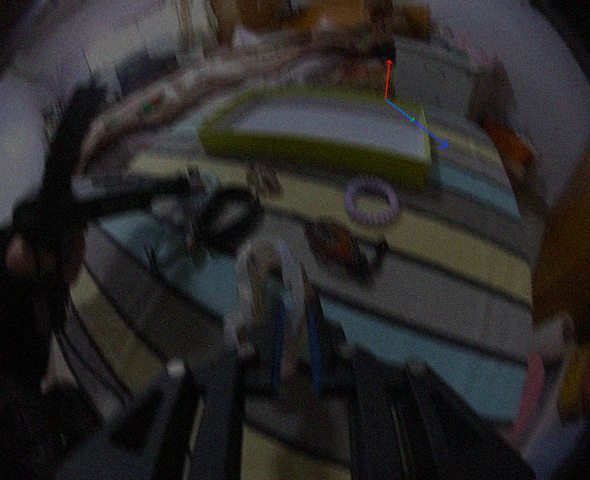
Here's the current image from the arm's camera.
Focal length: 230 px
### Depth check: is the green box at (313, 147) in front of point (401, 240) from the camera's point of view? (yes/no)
No

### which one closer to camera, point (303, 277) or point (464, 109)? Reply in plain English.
Point (303, 277), I think.

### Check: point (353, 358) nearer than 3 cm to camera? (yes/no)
No

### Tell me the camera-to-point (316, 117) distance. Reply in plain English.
About 28.4 cm from the camera.

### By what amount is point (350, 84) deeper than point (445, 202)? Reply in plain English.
55.0 cm.

